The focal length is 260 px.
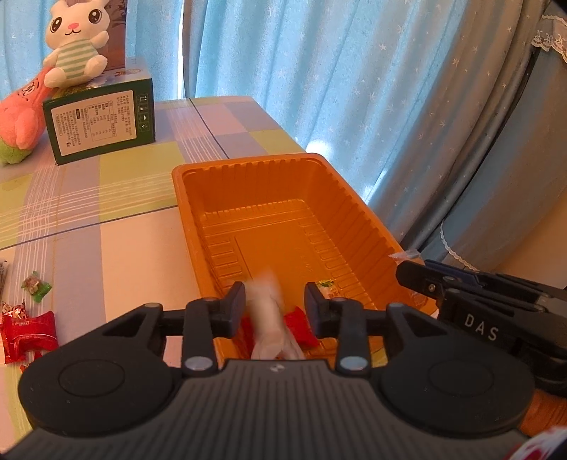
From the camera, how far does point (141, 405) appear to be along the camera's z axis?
4.2 cm

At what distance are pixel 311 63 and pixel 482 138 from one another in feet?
2.568

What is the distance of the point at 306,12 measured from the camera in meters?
0.555

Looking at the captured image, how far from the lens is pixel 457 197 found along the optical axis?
1.004 meters

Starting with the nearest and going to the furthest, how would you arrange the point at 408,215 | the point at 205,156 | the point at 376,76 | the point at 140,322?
1. the point at 140,322
2. the point at 205,156
3. the point at 376,76
4. the point at 408,215

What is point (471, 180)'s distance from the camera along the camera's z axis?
92.3 centimetres

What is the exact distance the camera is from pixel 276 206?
14.85 inches

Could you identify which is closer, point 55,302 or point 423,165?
point 55,302

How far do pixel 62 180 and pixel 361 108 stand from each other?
851 mm

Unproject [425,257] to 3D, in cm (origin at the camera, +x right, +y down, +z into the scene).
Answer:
(73.1, 16.7, 115.1)

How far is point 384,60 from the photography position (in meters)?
0.671

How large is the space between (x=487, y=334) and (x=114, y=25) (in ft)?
2.050

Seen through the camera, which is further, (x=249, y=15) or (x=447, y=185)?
(x=447, y=185)

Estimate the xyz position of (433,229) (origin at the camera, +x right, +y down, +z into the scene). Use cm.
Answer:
(77.6, 2.9, 115.0)

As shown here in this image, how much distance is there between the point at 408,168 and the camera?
1.073 metres

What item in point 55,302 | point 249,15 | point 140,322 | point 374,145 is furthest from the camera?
point 374,145

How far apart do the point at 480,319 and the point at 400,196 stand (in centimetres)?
122.1

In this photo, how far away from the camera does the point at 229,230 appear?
0.331m

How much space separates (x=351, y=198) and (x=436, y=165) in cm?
91.5

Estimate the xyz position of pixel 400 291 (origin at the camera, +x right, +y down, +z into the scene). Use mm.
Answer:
(135, 73, 261)

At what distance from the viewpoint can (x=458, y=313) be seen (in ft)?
0.325

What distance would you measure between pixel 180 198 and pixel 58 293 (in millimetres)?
186

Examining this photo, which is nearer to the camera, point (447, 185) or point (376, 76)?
point (376, 76)
